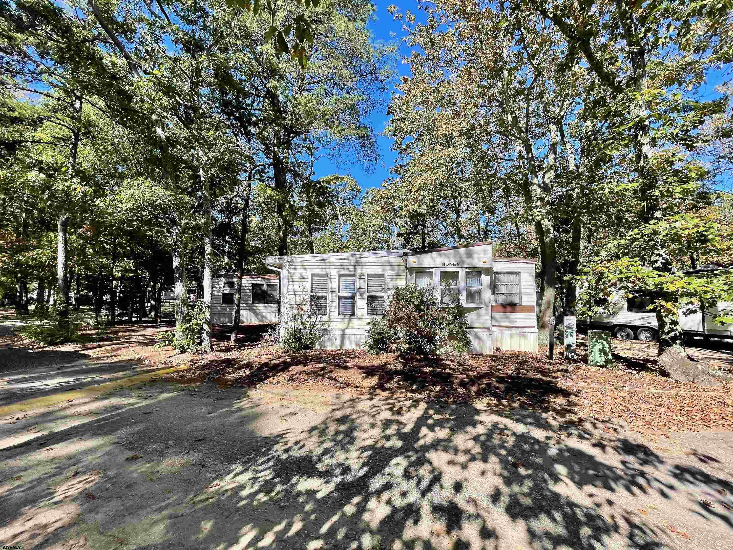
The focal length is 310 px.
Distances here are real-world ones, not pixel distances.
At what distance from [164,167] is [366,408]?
9.44 metres

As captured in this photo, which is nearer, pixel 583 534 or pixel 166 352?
pixel 583 534

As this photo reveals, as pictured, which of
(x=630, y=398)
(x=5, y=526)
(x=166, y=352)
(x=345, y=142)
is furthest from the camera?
(x=345, y=142)

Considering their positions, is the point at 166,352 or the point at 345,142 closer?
the point at 166,352

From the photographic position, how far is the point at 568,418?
4855 millimetres

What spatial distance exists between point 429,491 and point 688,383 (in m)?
6.98

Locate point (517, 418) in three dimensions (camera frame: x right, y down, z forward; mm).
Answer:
(2367, 2255, 4844)

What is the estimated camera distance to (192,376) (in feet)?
24.3

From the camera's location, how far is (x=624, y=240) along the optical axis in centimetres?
674

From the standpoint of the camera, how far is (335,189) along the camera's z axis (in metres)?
18.4

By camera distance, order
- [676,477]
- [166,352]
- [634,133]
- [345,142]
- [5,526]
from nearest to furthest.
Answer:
[5,526] → [676,477] → [634,133] → [166,352] → [345,142]

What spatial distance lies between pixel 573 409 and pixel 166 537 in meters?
5.82

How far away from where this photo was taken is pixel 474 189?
1155 centimetres

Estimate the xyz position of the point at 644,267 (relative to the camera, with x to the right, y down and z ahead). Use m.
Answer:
(6.15, -0.18, 6.84)

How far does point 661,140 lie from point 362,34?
9873mm

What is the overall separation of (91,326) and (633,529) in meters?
19.8

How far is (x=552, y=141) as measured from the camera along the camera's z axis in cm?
1108

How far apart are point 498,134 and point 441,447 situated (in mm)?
11044

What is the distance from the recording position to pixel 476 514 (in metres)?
2.67

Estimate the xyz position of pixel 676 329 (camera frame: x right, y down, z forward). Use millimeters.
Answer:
(6913, 1211, 6891)

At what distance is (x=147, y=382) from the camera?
6875 mm

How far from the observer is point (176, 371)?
26.0ft

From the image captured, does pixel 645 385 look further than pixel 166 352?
No
